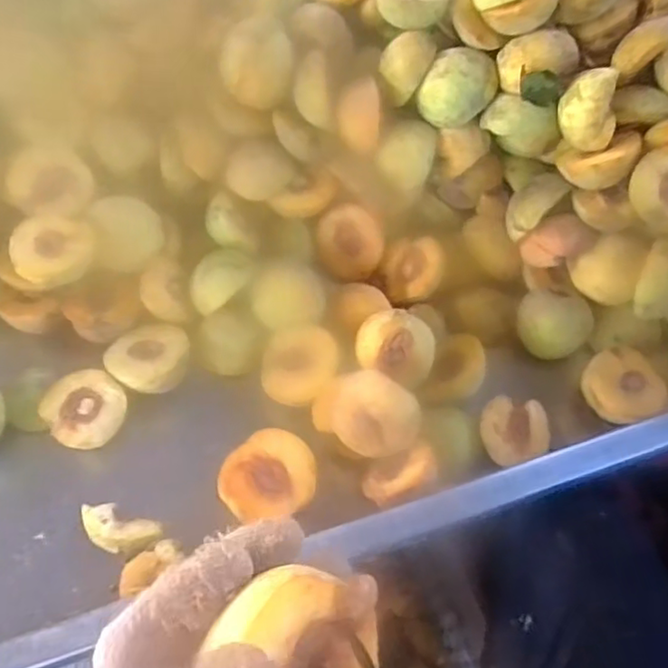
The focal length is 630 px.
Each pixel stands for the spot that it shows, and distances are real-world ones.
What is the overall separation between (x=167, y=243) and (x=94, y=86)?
5.46 inches

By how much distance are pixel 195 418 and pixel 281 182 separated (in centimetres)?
20.9

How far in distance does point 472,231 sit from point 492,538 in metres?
0.248

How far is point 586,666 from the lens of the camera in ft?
1.254

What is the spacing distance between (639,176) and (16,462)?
52.0 centimetres

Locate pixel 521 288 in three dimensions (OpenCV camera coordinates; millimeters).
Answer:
(155, -38, 523)

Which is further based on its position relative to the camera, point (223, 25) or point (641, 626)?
point (223, 25)

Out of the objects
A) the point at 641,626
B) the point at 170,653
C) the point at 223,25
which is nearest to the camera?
the point at 170,653

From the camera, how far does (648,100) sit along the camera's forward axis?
18.54 inches

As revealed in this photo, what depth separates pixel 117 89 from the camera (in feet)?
1.715

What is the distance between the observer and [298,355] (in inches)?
19.19

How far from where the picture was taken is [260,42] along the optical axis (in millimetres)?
489

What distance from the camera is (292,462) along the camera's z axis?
0.441 m

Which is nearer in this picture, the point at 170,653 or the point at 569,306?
the point at 170,653

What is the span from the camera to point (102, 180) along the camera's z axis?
52.2cm

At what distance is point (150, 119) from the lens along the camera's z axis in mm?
525

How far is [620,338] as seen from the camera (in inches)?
20.26

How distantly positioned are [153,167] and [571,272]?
35.4cm

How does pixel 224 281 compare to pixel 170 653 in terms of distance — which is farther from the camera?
pixel 224 281

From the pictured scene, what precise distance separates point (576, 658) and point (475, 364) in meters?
0.201

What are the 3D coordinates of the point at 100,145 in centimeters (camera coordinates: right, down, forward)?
(-19.2, -15.6, 52.2)

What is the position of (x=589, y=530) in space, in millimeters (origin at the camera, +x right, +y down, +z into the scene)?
(165, 127, 408)

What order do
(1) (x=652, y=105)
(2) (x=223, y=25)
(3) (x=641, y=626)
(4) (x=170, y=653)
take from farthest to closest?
(2) (x=223, y=25) > (1) (x=652, y=105) > (3) (x=641, y=626) > (4) (x=170, y=653)
